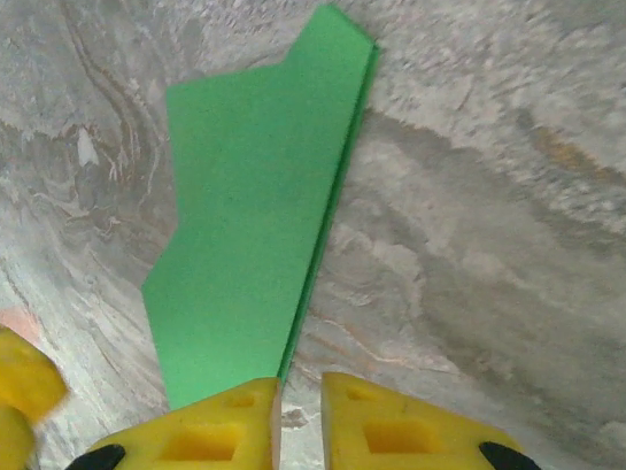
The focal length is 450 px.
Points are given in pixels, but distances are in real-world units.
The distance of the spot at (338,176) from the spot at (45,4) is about one hundred eighty-five millimetres.
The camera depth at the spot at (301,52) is one hundred nine millimetres.
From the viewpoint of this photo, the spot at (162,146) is one hundred fifty-nine millimetres away.
